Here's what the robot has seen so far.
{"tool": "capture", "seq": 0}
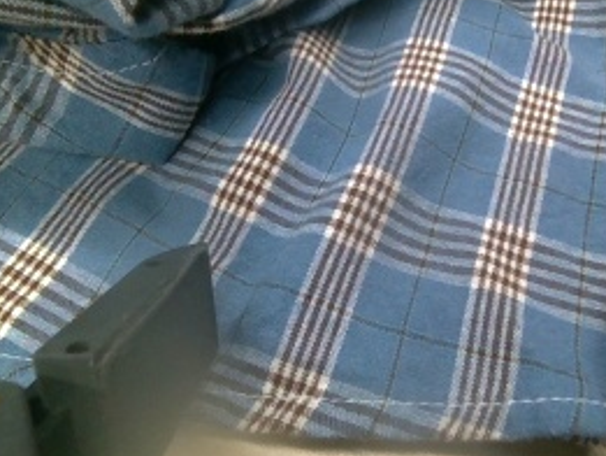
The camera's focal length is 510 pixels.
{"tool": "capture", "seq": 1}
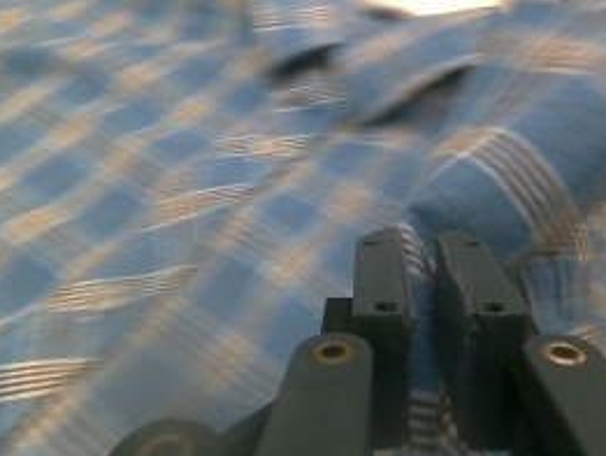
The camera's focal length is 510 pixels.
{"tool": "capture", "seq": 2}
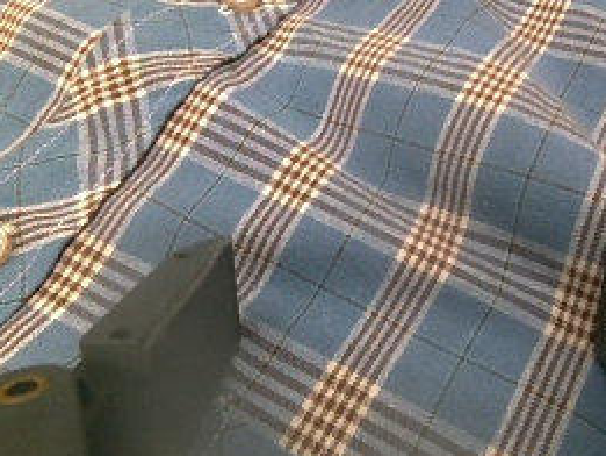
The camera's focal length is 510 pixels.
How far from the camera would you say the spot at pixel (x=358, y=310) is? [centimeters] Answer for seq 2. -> 10.1 centimeters
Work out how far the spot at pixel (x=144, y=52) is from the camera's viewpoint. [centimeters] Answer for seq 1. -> 29.5 centimeters
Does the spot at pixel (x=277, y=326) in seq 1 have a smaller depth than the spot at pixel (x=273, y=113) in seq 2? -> no
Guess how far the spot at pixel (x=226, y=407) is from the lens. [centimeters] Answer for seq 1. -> 16.5 centimeters
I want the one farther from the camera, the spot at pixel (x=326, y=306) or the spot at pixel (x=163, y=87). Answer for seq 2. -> the spot at pixel (x=163, y=87)
